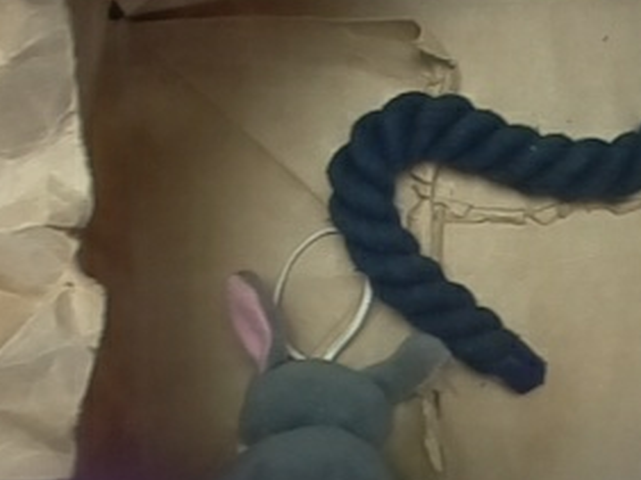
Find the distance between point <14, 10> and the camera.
That's 4.2 inches.
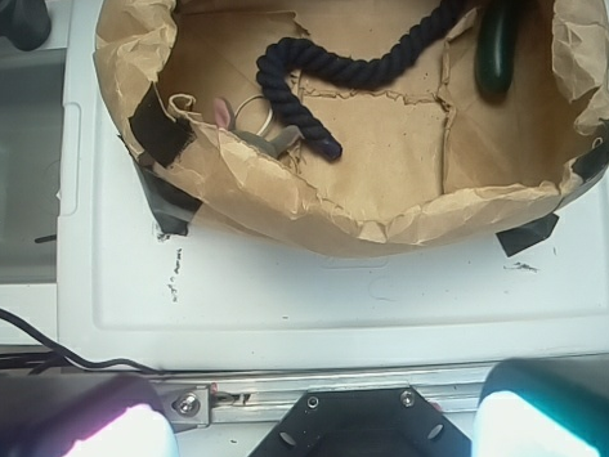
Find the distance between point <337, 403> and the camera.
That's 9.9 inches.
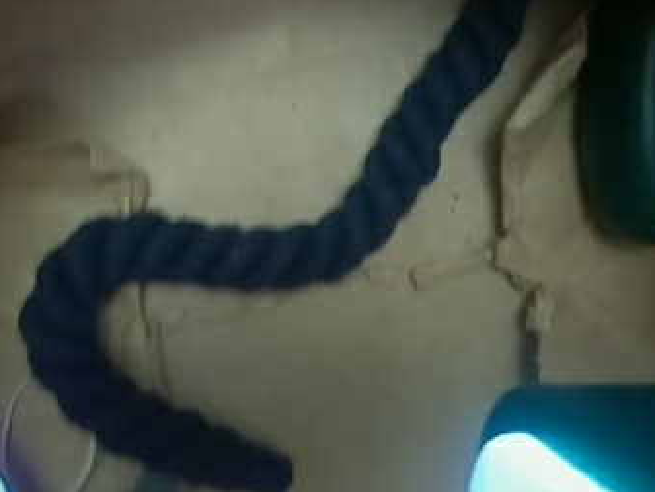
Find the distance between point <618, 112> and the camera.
That's 6.5 inches.
